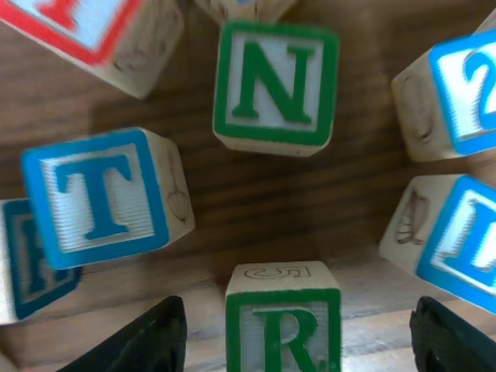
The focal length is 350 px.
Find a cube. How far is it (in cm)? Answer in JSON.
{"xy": [106, 184], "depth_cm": 8.4}
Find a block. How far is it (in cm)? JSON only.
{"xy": [283, 337], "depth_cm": 8.9}
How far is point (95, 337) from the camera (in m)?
0.114
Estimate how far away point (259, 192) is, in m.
0.118
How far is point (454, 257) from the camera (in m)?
0.092
